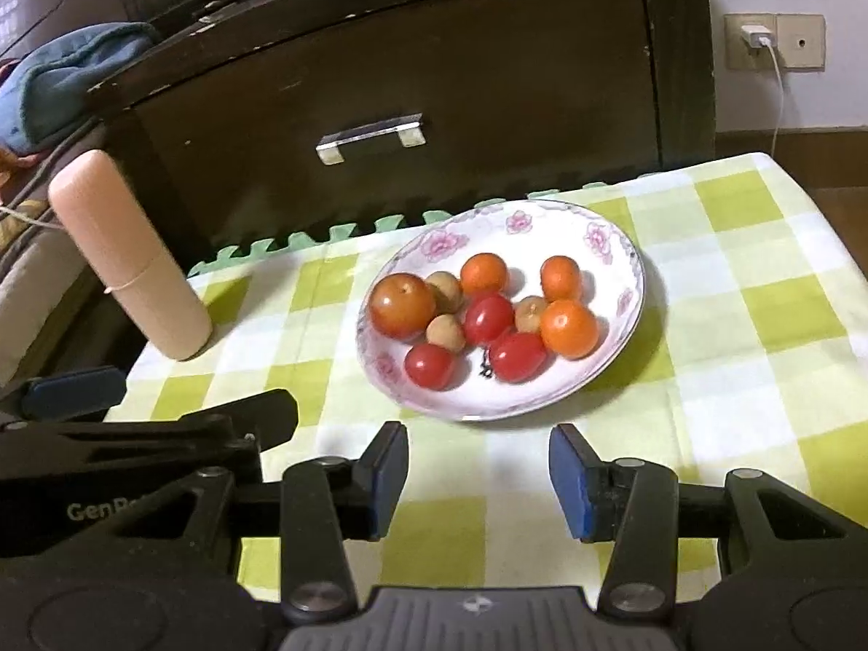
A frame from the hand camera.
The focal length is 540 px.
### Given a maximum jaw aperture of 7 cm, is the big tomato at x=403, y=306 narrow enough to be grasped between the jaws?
Yep.

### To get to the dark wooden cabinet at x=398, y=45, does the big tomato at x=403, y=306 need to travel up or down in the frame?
up

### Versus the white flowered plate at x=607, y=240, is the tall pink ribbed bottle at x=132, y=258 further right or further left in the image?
left

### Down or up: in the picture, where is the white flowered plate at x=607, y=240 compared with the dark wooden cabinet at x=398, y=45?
down

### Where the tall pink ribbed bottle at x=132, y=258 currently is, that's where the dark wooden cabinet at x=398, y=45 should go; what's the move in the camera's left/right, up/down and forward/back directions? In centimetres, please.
left: 19.7, down: 16.0, back: 2.6

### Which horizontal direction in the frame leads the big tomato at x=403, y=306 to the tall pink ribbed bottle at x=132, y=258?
left

